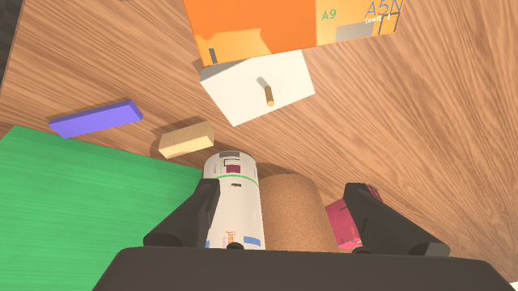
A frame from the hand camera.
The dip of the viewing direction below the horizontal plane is 43°.
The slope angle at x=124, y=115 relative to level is 0°.
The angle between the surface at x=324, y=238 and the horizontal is 89°.
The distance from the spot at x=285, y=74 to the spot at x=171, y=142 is 13 cm.
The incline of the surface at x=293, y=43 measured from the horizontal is 0°.
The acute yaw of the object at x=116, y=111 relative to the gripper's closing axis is 13°.
